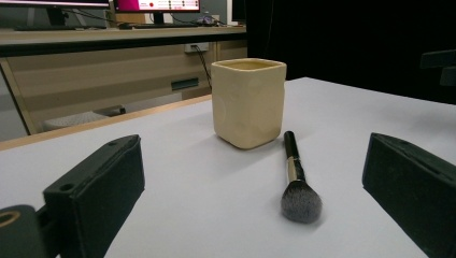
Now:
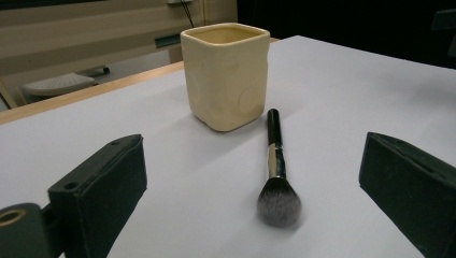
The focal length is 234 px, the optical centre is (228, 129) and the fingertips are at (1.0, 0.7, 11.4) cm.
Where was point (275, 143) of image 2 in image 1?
[293, 156]
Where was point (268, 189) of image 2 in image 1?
[291, 188]
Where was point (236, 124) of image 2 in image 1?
[256, 142]
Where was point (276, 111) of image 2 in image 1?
[292, 133]
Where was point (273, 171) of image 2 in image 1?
[293, 176]
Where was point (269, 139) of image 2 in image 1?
[287, 154]
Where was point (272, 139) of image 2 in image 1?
[290, 153]
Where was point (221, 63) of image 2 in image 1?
[246, 86]
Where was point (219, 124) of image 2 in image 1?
[242, 141]
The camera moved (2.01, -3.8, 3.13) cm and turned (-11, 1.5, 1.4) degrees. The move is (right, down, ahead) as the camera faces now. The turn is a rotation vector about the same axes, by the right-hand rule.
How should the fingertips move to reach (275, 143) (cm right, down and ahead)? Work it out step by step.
In image 1: (293, 156)
Lens distortion: small
Without the rotation = (293, 156) rotated by (11, -1.5, -1.4) degrees = (286, 109)
Parallax in y = 109 - 143 = -34 px
Pixels from centre = 109 - 129 = -20 px
Depth = (focal length × move down - pixels from centre × move ahead) / parallax = (234 × (-3.8) - (-20) × 3.13) / (-34) = (-889.2 - (-62.6)) / (-34) = -826.6 / (-34) = 24.3 cm
Right of the camera = (x - centre x) × depth / focal length = (275 - 228) × 24.3 / 234 = 4.9 cm
Down from the camera = (y - centre y) × depth / focal length = (143 - 129) × 24.3 / 234 = 1.5 cm
Offset = (right, down, depth) - fingertips = (4.9, 1.5, 24.3) - (1.0, 0.7, 11.4) = (3.9, 0.8, 12.9) cm
Between the fingers? no
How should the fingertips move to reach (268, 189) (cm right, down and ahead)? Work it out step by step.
In image 1: (291, 188)
Lens distortion: small
Without the rotation = (291, 188) rotated by (11, -1.5, -1.4) degrees = (284, 140)
Parallax in y = 140 - 189 = -49 px
Pixels from centre = 140 - 129 = 11 px
Depth = (focal length × move down - pixels from centre × move ahead) / parallax = (234 × (-3.8) - 11 × 3.13) / (-49) = (-889.2 - 34.43) / (-49) = -923.63 / (-49) = 18.8 cm
Right of the camera = (x - centre x) × depth / focal length = (268 - 228) × 18.8 / 234 = 3.2 cm
Down from the camera = (y - centre y) × depth / focal length = (189 - 129) × 18.8 / 234 = 4.8 cm
Offset = (right, down, depth) - fingertips = (3.2, 4.8, 18.8) - (1.0, 0.7, 11.4) = (2.2, 4.1, 7.4) cm
Between the fingers? no
